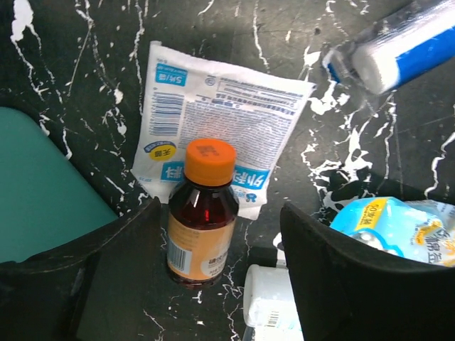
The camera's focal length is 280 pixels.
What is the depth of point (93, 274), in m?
0.075
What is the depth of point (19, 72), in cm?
17.6
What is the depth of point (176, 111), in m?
0.157
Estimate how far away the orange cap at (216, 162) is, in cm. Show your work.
True size ≈ 2.7 cm
Edges: (186, 160), (234, 164)
Apparent size = √((234 - 186)² + (164 - 160)²) = 48 px
Distance = focal length × true size / apparent size = 280 × 2.7 / 48 = 15.8 cm
